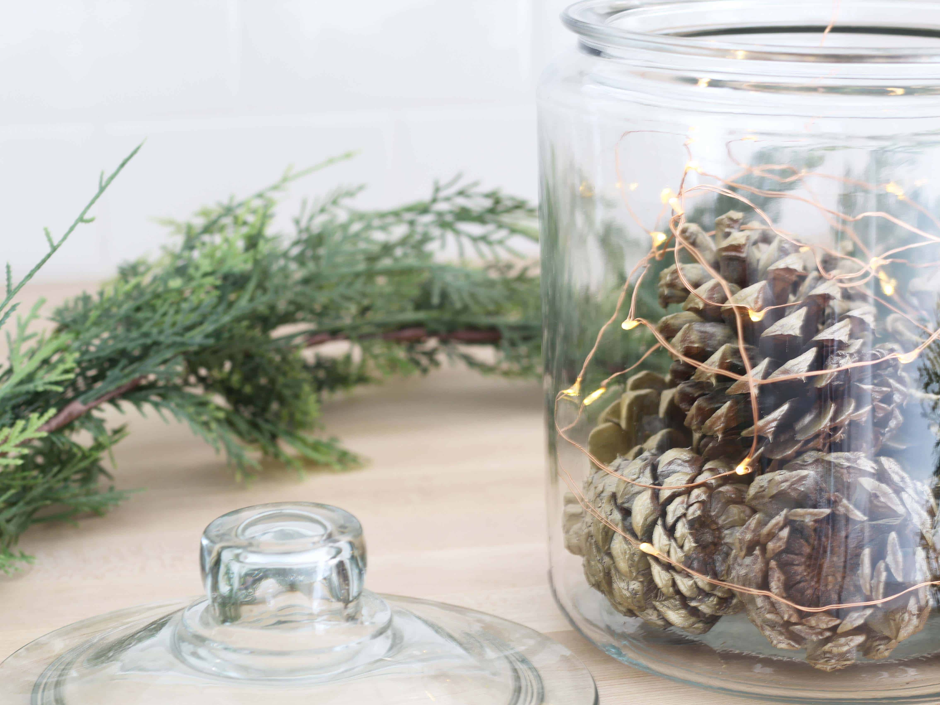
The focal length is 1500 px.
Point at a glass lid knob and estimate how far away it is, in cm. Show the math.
Pixel: (283, 595)
Opposite edges: (182, 618), (362, 578)
Size in the image = sqrt((362 - 182)**2 + (618 - 578)**2) = 184 px
Actual size ~ 4.2 cm
Depth = focal length * actual size / size in the image = 1500 * 4.2 / 184 = 34.2 cm
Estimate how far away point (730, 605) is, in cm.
34.5
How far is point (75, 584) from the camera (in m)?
0.433
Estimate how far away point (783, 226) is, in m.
0.362
